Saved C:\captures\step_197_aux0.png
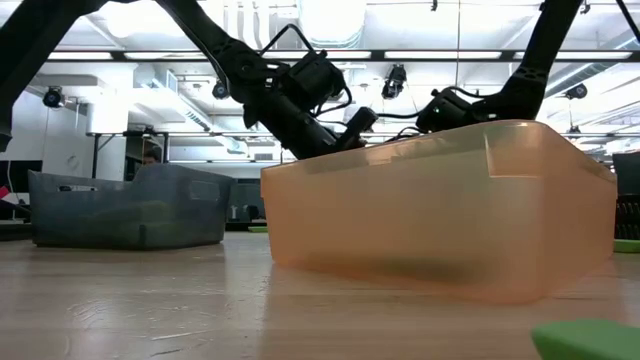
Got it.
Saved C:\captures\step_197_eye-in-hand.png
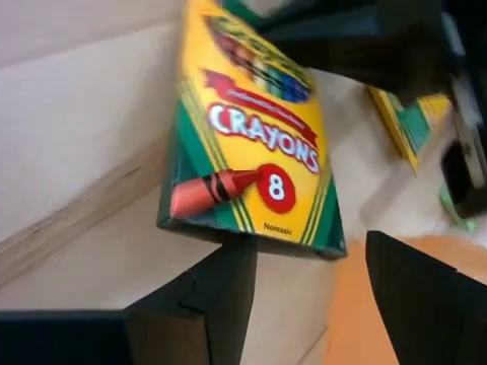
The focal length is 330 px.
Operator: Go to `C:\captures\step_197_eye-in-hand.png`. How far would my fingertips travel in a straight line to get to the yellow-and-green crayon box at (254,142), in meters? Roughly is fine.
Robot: 0.04 meters.
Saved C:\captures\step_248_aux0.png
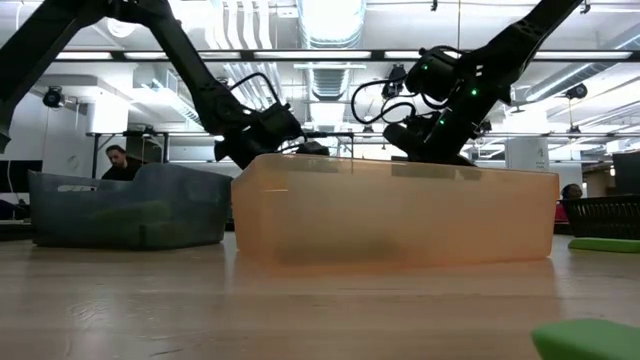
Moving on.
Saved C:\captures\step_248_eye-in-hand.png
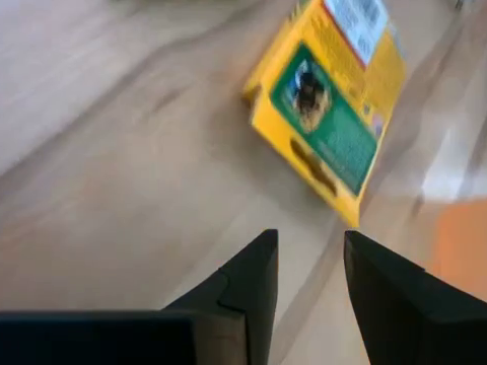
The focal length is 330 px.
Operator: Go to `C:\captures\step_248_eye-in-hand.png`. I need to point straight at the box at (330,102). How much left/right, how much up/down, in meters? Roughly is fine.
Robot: Right: 0.01 meters, then up: 0.04 meters.
